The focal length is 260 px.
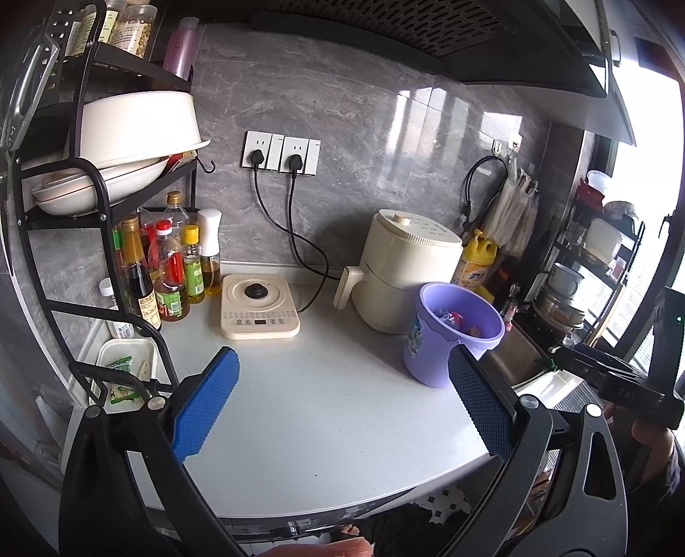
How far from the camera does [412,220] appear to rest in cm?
61.7

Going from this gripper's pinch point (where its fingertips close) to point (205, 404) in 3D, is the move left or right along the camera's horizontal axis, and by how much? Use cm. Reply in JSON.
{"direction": "left", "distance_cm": 4.9}

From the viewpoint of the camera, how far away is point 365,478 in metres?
0.31

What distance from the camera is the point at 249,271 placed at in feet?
2.22

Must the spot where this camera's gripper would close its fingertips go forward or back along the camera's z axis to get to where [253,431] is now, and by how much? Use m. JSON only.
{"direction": "forward", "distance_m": 0.213}

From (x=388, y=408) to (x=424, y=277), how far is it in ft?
0.91

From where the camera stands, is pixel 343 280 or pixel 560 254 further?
pixel 560 254

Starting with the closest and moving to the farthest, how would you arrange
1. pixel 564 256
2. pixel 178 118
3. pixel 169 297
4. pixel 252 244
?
pixel 178 118 < pixel 169 297 < pixel 252 244 < pixel 564 256

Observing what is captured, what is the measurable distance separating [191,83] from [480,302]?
80.3 cm

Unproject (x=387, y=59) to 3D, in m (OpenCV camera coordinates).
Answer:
(0.112, -0.529, 0.482)

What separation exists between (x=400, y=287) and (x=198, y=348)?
43.7 cm

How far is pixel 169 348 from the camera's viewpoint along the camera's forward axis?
0.43 m

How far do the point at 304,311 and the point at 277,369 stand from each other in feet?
0.65

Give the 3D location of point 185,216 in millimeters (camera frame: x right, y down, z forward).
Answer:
(-351, -132, 506)

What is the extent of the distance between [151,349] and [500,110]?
44.32 inches

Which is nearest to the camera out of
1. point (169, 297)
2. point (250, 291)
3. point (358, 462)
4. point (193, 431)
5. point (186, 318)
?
point (193, 431)

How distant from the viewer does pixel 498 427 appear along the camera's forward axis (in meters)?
0.06

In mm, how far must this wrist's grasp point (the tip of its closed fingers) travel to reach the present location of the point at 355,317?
535

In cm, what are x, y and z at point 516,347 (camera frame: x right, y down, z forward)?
(61.7, 25.6, 75.4)

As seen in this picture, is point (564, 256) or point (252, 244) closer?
point (252, 244)

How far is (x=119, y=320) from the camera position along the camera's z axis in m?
0.22

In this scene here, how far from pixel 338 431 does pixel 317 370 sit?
5.39 inches

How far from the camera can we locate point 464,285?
0.85 m

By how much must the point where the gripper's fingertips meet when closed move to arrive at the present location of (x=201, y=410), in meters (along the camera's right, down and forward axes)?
(-0.049, 0.013, -0.056)

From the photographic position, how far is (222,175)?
0.54m

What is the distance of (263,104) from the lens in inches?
18.96

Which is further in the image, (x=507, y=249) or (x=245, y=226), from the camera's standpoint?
(x=507, y=249)
